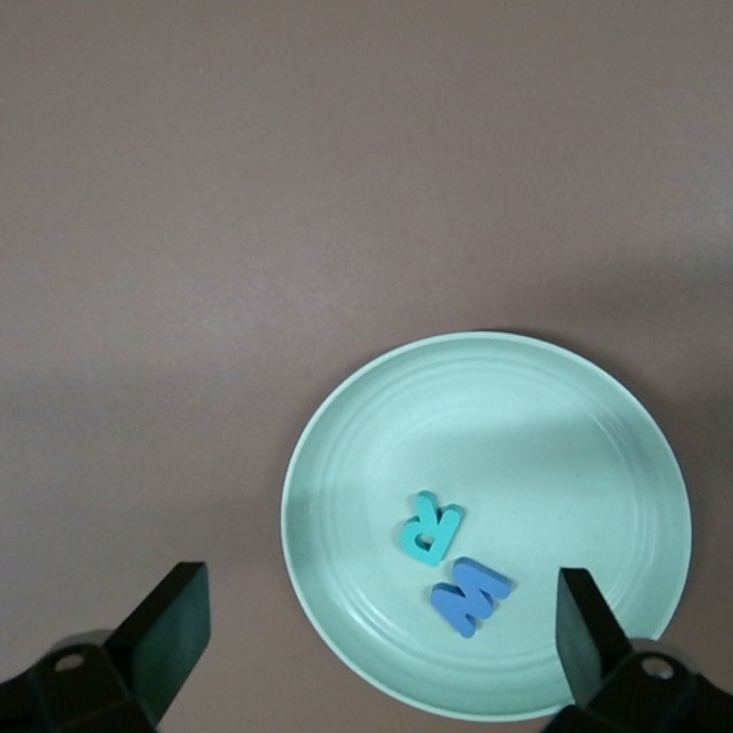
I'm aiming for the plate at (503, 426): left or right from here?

Right

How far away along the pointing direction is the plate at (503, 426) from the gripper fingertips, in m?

About 0.139 meters

